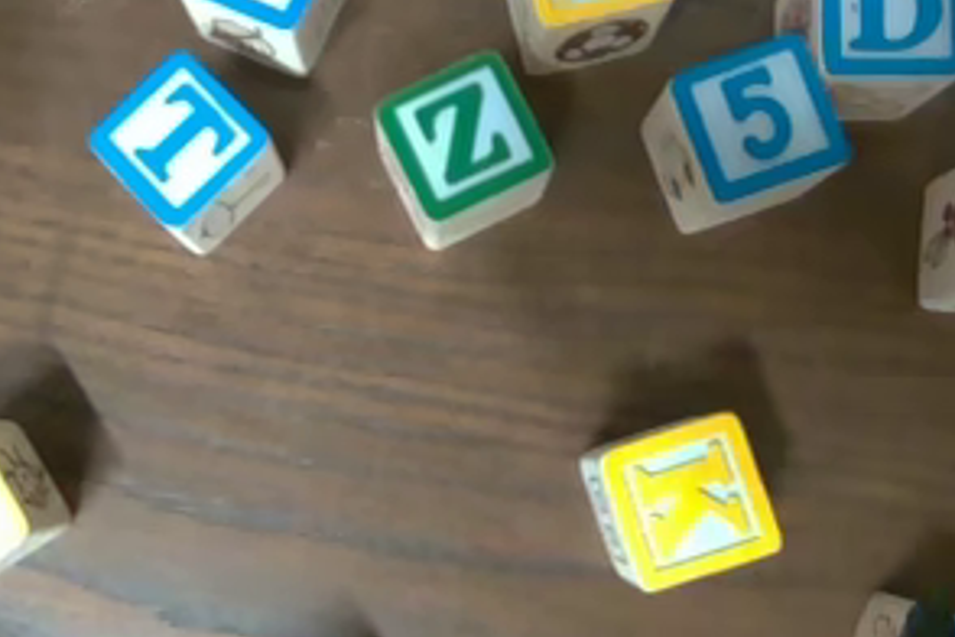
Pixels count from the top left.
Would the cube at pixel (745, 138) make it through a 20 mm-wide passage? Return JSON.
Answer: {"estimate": false}
